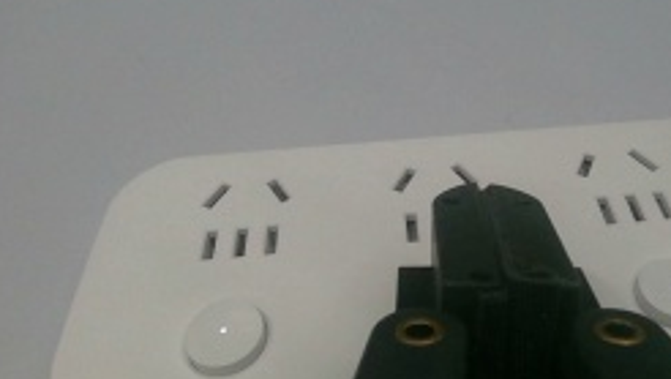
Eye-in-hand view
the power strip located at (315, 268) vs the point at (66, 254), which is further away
the point at (66, 254)
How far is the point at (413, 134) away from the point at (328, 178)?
around 6.2 centimeters
